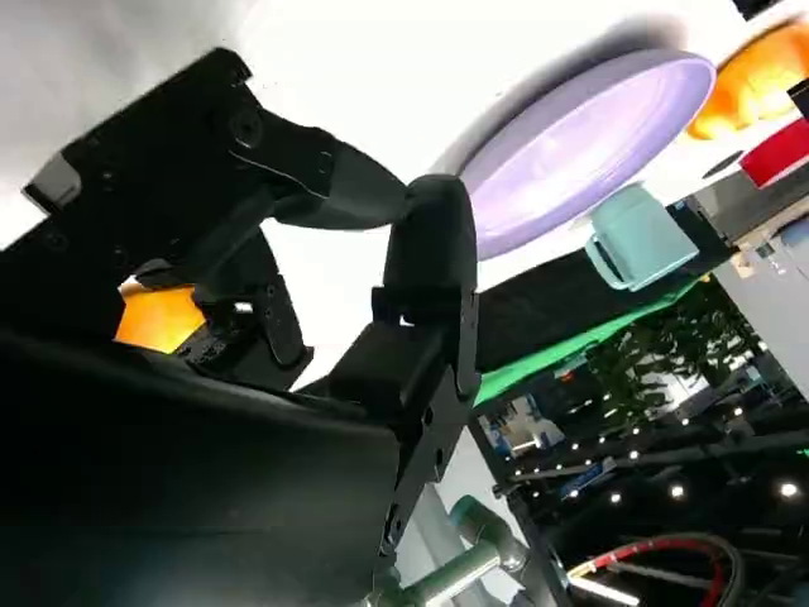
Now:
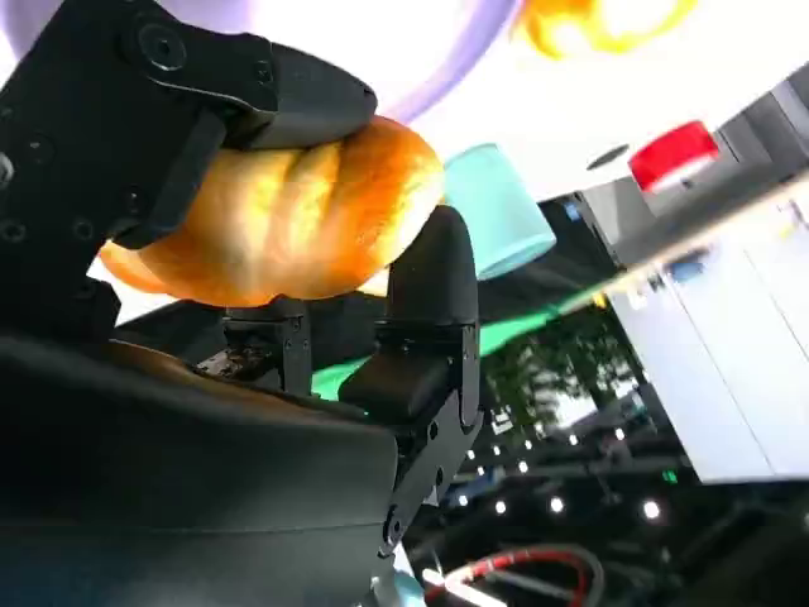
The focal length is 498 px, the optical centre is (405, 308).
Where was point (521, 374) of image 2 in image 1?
[623, 359]
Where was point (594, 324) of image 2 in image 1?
[698, 300]
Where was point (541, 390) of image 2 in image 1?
[646, 372]
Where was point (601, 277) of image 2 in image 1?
[711, 258]
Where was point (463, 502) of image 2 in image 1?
[574, 495]
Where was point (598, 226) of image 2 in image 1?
[704, 211]
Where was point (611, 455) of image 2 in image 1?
[731, 435]
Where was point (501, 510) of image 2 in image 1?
[616, 500]
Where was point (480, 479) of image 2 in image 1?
[590, 471]
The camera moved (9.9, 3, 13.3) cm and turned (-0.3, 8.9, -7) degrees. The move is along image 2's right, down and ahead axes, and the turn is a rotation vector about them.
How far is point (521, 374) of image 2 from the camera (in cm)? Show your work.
Same point in image 1: (623, 359)
Lens distortion: small
Without the rotation = (623, 359) rotated by (0.3, -8.9, 7) degrees = (529, 374)
Disparity in x = 529 - 521 = 8 px, too small to triangulate
Depth by eye: about 405.8 cm
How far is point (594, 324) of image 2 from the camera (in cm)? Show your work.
Same point in image 1: (698, 300)
Lens distortion: small
Without the rotation = (698, 300) rotated by (0.3, -8.9, 7) degrees = (601, 327)
Disparity in x = 601 - 594 = 7 px, too small to triangulate
Depth by eye: about 408.4 cm
